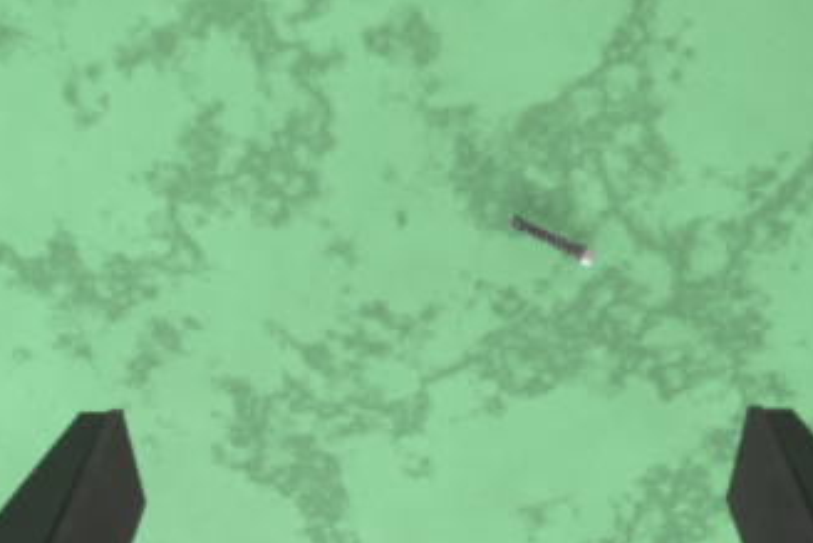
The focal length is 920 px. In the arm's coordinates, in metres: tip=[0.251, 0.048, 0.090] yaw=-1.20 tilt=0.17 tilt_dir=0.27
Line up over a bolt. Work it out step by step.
Bolt: pixel (553, 239)
Spot straight below the gripper: (425, 218)
Offset right in the picture ≈ 0.027 m
Offset up in the picture ≈ -0.004 m
Picture right, in the arm's axes = (cos(yaw), sin(yaw)) = (cos(-1.20), sin(-1.20)) = (0.362, -0.932)
Picture up, in the arm's axes = (-sin(yaw), cos(yaw)) = (0.932, 0.362)
Move = offset right × picture right + offset up × picture up = 0.027 × (0.362, -0.932) + (-0.004) × (0.932, 0.362) = (0.006, -0.027) m
Goal = tip + move = (0.251, 0.048) + (0.006, -0.027) = (0.257, 0.021) m
Distance to move = √(0.006² + (-0.027)²) = 0.028 m
Lined up to begin with (within 0.02 m)? 0.028 ≥ 0.02, so no
